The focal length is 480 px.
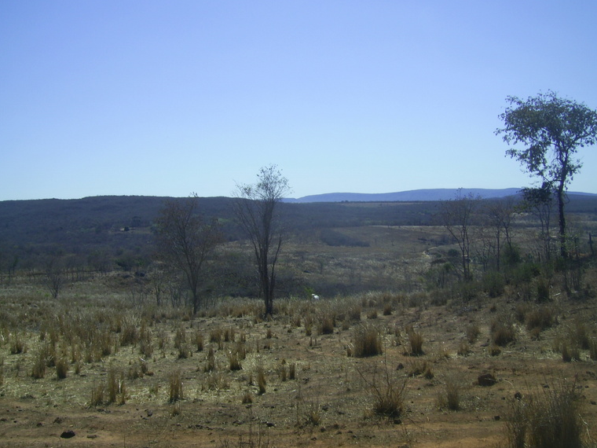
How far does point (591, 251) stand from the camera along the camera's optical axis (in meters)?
17.7

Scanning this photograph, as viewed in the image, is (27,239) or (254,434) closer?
(254,434)

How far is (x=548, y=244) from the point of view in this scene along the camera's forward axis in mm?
19915

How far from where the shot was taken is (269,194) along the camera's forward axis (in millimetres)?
21443

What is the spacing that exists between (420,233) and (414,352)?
5671cm

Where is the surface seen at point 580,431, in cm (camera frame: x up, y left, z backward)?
(-210, -285, -481)

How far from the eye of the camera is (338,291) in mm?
31950

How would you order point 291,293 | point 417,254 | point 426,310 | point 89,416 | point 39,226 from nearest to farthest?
point 89,416
point 426,310
point 291,293
point 417,254
point 39,226

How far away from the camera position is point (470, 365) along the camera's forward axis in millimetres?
8578

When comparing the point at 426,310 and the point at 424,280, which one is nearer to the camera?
the point at 426,310

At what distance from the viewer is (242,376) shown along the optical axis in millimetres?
8660

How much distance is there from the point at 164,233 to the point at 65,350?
622 inches

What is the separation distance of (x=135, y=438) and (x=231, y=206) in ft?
56.7

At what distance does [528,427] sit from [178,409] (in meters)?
4.53

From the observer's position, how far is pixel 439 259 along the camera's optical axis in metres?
43.2

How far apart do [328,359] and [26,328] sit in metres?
9.73

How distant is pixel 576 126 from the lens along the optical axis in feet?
60.8

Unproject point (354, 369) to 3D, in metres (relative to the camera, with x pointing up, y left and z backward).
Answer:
(-2.73, -1.05, -8.90)

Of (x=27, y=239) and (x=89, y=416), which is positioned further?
(x=27, y=239)

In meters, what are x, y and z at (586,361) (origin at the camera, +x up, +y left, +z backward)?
(-2.28, -4.77, -7.91)

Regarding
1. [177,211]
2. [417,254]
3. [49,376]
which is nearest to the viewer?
[49,376]

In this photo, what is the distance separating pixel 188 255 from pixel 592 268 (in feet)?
60.6

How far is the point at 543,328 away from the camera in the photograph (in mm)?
10762
